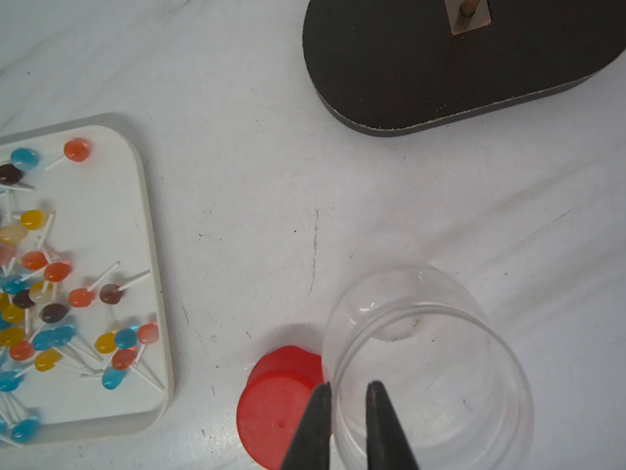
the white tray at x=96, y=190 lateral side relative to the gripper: left
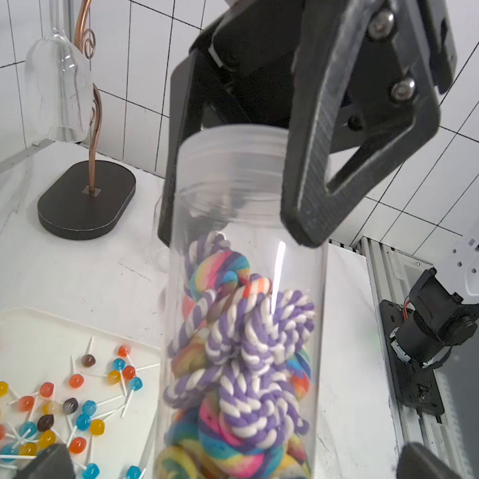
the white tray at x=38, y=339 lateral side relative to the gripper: left
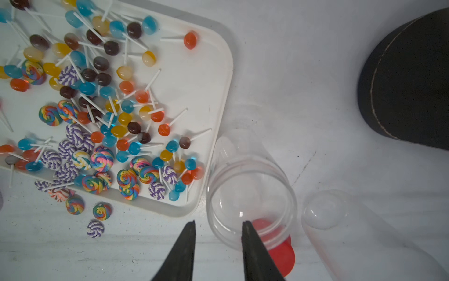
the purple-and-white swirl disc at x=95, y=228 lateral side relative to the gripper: left
